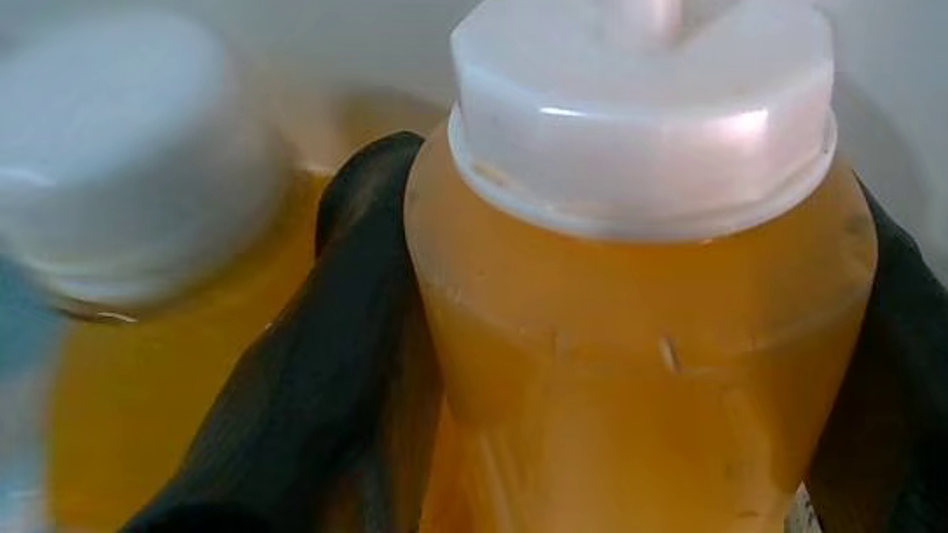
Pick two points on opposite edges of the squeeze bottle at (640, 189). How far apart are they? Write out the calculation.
Real span ≈ 4.1 cm
Edge pixels: (409, 239), (834, 148)
Apparent span = √((834 - 409)² + (239 - 148)²) = 435 px
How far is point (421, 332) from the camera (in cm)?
6.5
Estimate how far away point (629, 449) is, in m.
0.062
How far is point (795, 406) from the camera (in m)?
0.063
